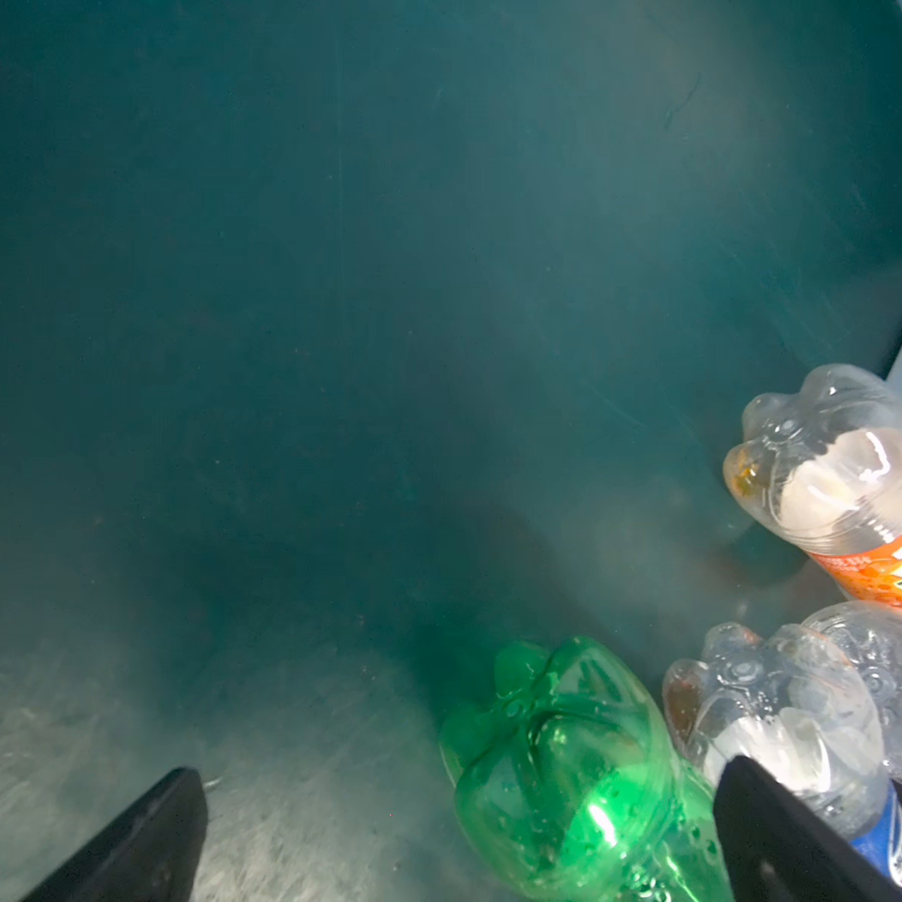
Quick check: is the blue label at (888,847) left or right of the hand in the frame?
right
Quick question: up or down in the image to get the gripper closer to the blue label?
down
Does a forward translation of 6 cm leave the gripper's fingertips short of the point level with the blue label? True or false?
False.
